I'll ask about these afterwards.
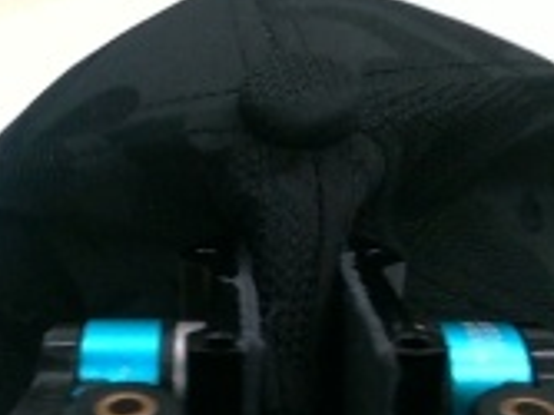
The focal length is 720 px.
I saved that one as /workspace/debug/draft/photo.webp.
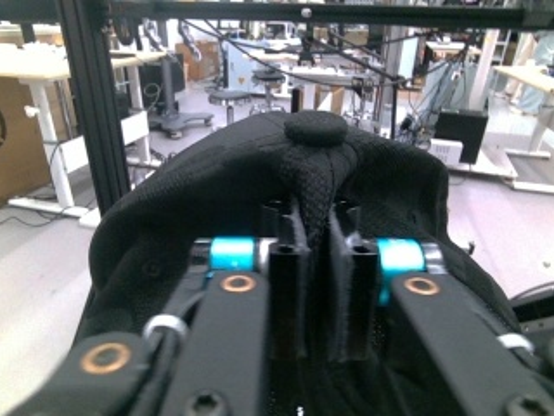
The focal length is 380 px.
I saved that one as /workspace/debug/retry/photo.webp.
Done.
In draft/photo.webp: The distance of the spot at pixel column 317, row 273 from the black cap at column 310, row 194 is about 1.3 centimetres.
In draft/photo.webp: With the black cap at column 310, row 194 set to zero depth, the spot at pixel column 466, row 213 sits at 3.4 centimetres.
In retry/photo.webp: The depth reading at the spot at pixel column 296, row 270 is 8.3 centimetres.
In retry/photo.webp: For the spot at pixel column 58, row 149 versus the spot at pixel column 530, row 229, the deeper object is the spot at pixel column 530, row 229.
